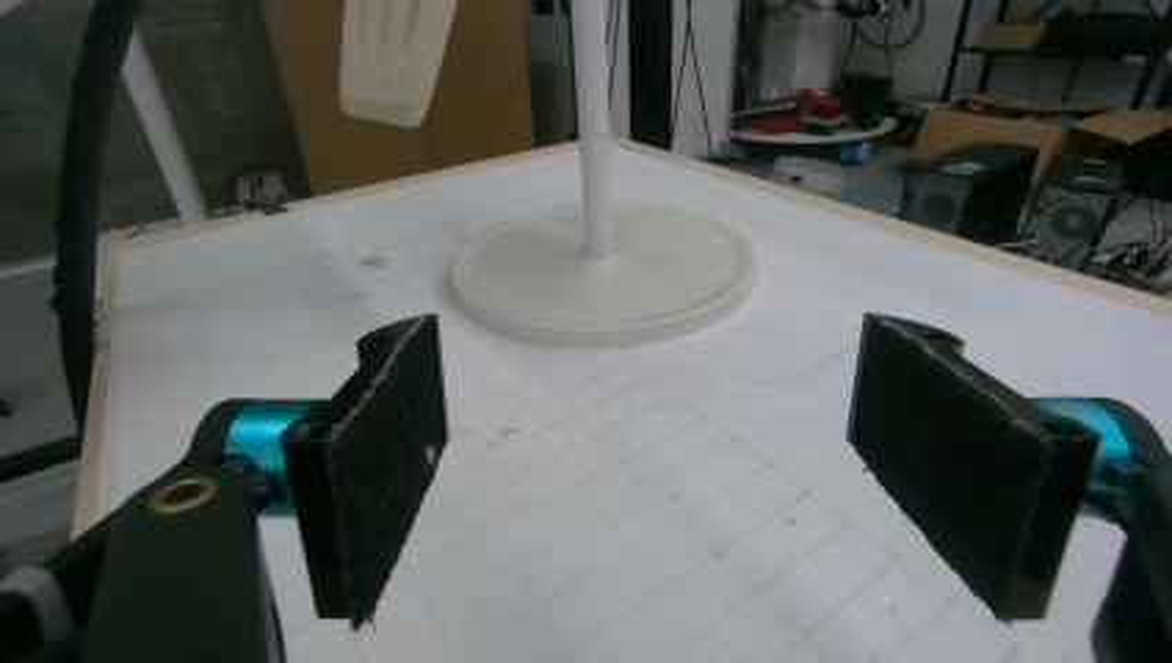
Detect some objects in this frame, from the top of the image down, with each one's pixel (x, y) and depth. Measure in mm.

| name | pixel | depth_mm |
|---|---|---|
| cardboard box | [1013, 37] | 2502 |
| white plastic spatula | [391, 56] | 229 |
| cardboard box | [482, 98] | 1822 |
| cardboard box | [1048, 128] | 2024 |
| black computer tower | [977, 191] | 1459 |
| black computer tower | [1079, 197] | 1391 |
| white round base stand | [673, 272] | 386 |

